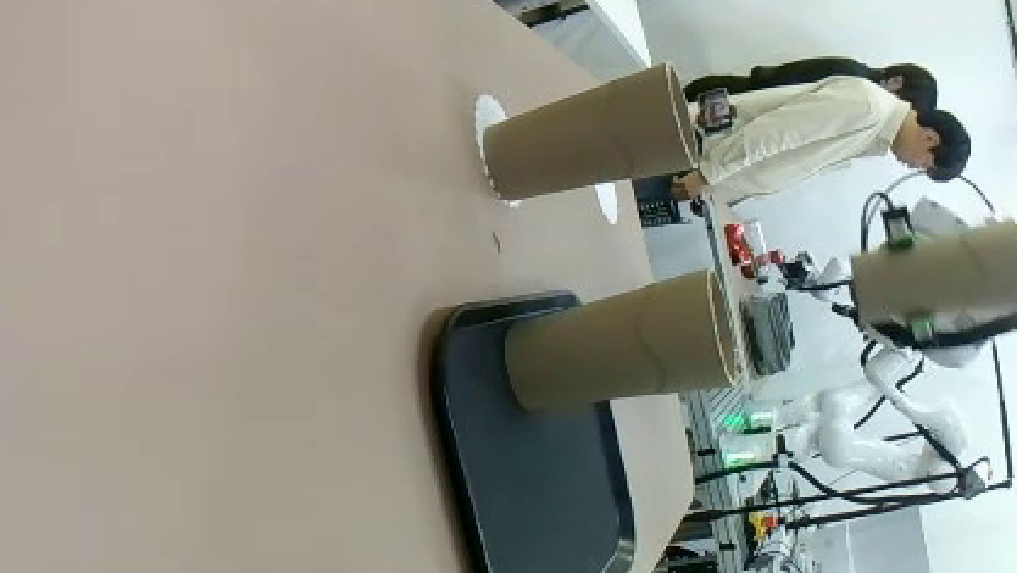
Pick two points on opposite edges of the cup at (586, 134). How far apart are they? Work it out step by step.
Actual size ≈ 7.1 cm
Opposite edges: (574, 97), (602, 182)
Apparent size = √((602 − 574)² + (182 − 97)²) = 89 px
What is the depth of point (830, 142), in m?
2.453
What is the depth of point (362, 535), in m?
0.426
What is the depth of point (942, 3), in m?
3.145
